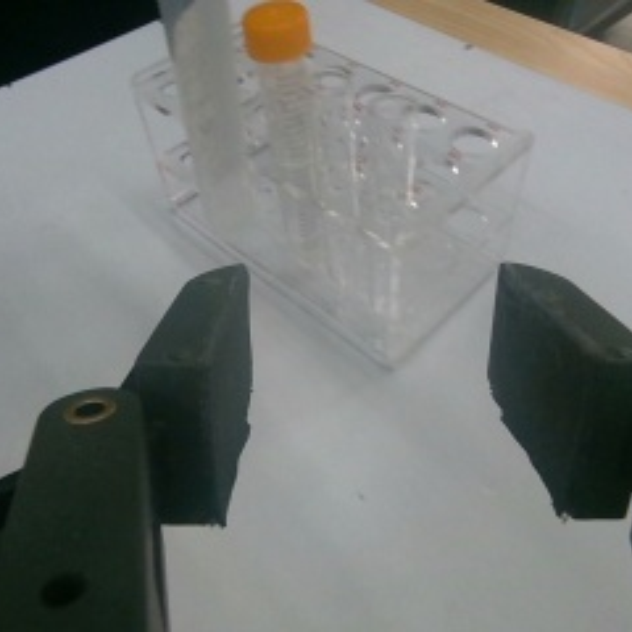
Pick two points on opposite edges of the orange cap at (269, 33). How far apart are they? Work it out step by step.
True span ≈ 1.9 cm
Endpoints: (247, 37), (309, 26)
Span in pixels = √((309 - 247)² + (37 - 26)²) = 63 px
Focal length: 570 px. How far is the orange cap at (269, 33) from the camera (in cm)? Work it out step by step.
Distance from the camera = focal length · true span / span in pixels = 570 · 1.9 / 63 = 17.2 cm
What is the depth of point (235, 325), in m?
0.09
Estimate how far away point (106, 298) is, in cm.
26.8
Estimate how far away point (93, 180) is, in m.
0.32
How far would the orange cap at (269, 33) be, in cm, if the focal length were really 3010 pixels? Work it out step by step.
Distance from the camera = focal length · true span / span in pixels = 3010 · 1.9 / 63 = 90.8 cm
